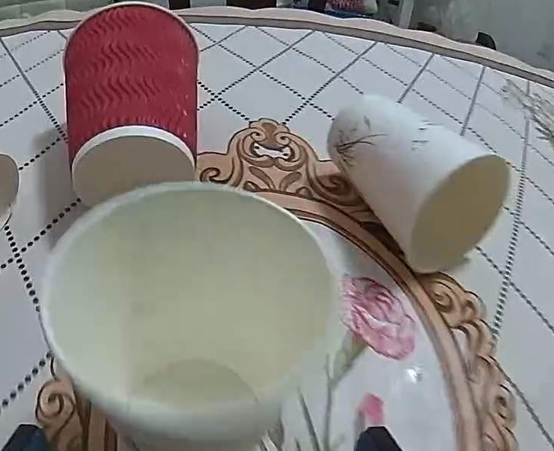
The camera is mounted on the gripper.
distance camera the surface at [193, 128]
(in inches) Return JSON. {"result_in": 9.3}
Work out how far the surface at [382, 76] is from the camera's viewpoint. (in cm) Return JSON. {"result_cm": 41.0}
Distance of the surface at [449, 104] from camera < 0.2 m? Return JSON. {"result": false}
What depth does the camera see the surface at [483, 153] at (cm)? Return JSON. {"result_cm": 20.6}
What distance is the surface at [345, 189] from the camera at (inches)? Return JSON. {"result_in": 11.1}
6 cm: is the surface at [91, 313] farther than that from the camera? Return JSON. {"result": true}
